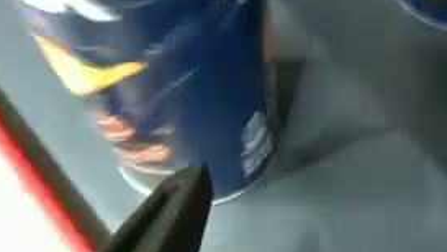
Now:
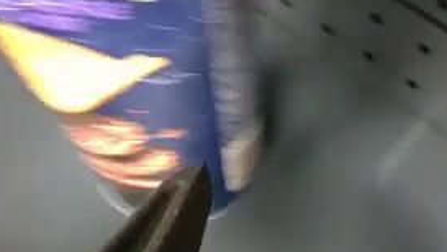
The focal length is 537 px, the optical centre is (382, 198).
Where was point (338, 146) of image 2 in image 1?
out of view
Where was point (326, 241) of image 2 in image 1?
out of view
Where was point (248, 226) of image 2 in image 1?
out of view
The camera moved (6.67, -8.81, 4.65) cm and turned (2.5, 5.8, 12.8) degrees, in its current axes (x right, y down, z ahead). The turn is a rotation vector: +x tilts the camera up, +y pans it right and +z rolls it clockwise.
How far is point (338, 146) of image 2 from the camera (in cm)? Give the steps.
Match in image 1: out of view, so can't triangulate
Depth by eye ≈ 25.9 cm
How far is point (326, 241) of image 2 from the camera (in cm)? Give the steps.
Match in image 1: out of view, so can't triangulate
Depth by eye ≈ 23.8 cm
